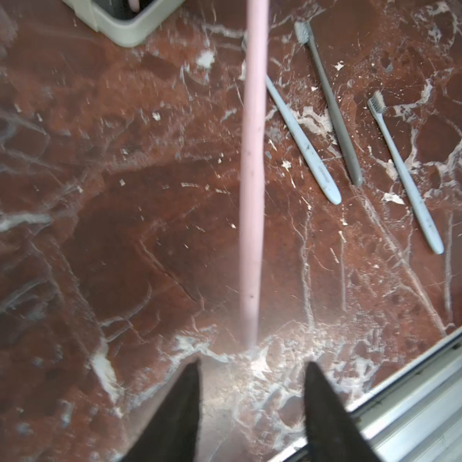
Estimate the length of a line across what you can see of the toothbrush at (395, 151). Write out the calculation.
Physical size ≈ 18.3 cm
Edges: (372, 95), (438, 254)
Size in the image = √((438 - 372)² + (254 - 95)²) = 172 px
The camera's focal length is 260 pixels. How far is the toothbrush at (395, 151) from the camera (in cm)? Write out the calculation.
Depth = focal length × physical size / size in the image = 260 × 18.3 / 172 = 27.7 cm
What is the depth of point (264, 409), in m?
0.214
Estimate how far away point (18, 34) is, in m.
0.211
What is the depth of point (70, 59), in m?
0.219
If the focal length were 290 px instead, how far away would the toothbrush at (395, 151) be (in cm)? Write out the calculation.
Depth = focal length × physical size / size in the image = 290 × 18.3 / 172 = 30.9 cm
